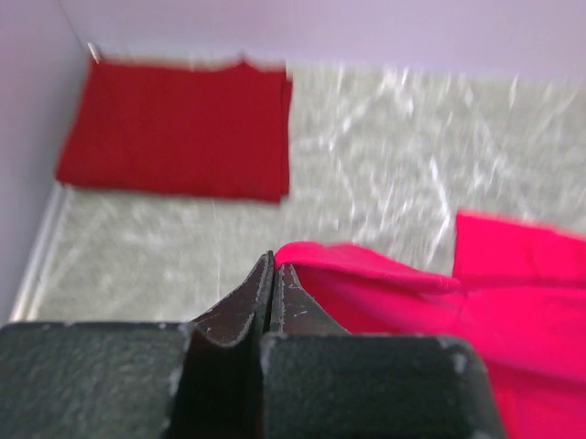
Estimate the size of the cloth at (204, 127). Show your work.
True size ≈ 26.5 cm
Opposite edges: (77, 119), (288, 133)
Size in pixels = √((288 - 77)² + (133 - 119)²) = 211 px
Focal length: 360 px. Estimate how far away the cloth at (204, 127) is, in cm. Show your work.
Distance from the camera = focal length · true size / size in pixels = 360 · 26.5 / 211 = 45.2 cm
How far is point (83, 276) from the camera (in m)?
0.394
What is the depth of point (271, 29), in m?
0.513
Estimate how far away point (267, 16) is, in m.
0.496
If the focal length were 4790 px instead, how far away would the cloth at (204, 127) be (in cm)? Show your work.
Distance from the camera = focal length · true size / size in pixels = 4790 · 26.5 / 211 = 601.6 cm
